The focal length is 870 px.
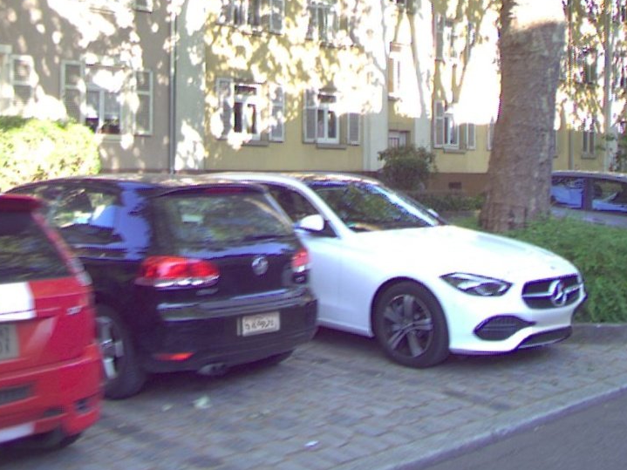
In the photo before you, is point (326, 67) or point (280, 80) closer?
point (280, 80)

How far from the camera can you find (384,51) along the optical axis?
27.7 m

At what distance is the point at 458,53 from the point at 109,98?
15.6 metres

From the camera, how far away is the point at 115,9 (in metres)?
19.7

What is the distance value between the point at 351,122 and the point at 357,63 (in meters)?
1.83

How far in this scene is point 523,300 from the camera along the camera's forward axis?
6.83 meters

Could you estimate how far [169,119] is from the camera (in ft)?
69.4

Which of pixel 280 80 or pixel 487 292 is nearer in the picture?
pixel 487 292

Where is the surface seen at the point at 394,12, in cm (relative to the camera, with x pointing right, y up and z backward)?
(256, 690, -2816)

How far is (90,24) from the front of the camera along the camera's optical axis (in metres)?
19.2

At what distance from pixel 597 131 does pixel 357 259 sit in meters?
34.4

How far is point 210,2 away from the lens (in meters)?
22.3

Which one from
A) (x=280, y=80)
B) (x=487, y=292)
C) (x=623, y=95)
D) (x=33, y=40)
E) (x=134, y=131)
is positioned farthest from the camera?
(x=623, y=95)

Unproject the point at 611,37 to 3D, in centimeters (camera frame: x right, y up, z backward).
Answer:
(1295, 842, -4003)

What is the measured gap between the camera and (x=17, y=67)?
1779cm

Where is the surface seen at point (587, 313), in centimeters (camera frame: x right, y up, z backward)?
(219, -60, -755)

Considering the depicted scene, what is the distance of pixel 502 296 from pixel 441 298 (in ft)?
1.45

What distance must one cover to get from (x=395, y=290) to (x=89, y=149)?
45.3ft

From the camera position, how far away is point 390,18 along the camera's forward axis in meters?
27.9

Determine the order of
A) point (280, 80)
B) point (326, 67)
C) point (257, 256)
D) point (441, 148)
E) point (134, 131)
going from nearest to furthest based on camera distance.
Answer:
point (257, 256), point (134, 131), point (280, 80), point (326, 67), point (441, 148)

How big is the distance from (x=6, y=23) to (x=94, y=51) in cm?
231

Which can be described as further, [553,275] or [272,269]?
[553,275]

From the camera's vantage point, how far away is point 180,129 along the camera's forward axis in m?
21.4
